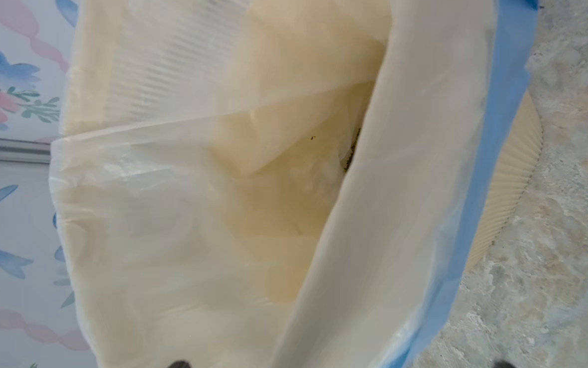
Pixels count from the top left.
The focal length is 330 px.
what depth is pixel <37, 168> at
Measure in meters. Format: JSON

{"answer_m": 0.710}

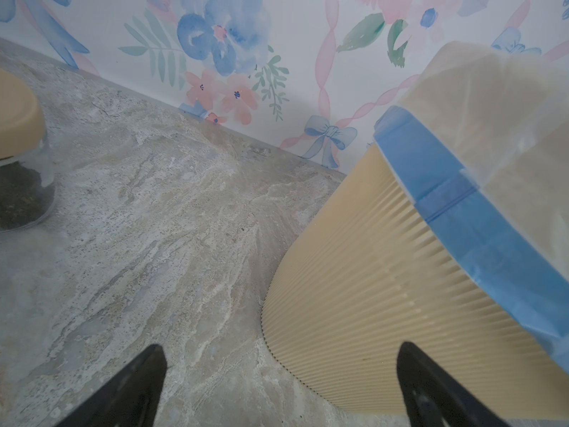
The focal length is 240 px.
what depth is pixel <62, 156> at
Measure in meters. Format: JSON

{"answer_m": 0.289}

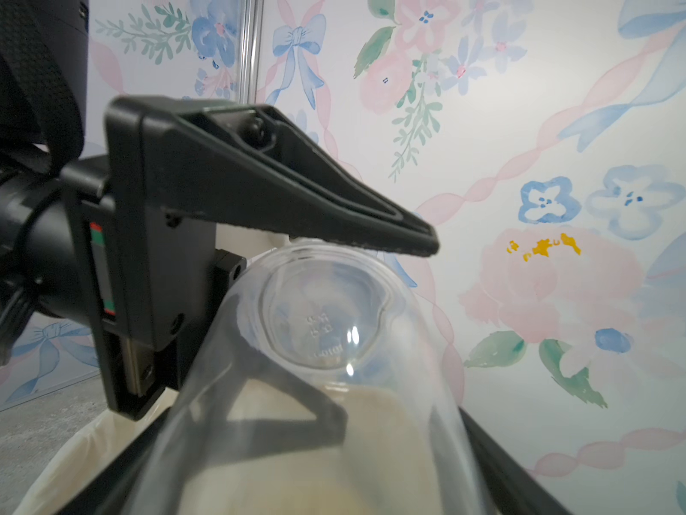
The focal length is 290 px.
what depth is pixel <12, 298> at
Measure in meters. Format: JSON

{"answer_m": 0.090}

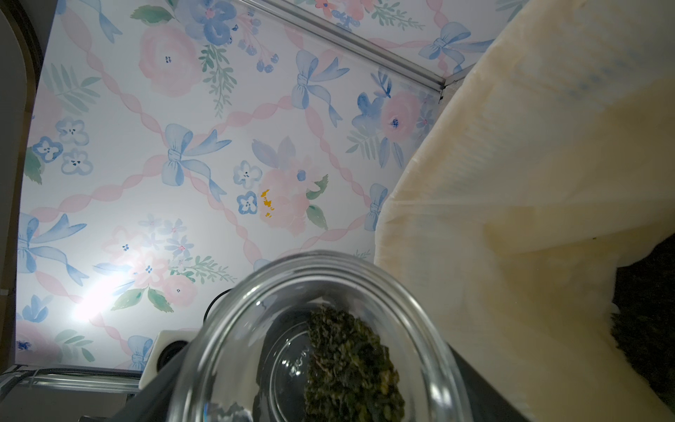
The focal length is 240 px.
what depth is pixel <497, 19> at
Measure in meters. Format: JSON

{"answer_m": 0.469}

